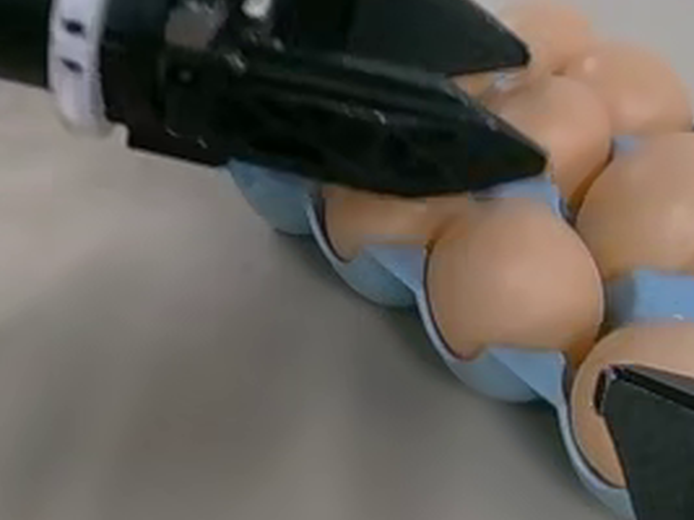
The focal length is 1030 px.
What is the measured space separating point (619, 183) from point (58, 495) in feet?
0.546

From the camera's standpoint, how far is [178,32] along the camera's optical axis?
22.4cm

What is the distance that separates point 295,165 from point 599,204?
0.094 metres

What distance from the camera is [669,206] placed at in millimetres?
278

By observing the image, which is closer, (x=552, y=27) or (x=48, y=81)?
(x=48, y=81)

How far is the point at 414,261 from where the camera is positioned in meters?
0.265

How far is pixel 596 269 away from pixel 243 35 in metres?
0.104

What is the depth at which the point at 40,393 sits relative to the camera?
0.856ft

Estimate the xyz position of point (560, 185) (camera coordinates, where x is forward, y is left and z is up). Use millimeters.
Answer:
(298, -58, 20)

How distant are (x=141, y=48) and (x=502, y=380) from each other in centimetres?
11.5

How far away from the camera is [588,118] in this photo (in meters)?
0.304

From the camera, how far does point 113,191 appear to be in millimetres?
340

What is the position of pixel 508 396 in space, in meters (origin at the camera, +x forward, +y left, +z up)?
(0.259, -0.039, -0.034)

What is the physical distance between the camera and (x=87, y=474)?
0.794 ft

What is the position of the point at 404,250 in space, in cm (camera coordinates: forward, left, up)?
(26.7, -1.4, 0.2)

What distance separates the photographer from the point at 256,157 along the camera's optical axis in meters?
0.234

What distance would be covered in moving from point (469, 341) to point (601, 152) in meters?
0.084

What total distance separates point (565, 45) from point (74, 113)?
0.180 meters

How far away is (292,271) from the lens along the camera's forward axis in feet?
1.024

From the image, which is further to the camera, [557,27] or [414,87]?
[557,27]
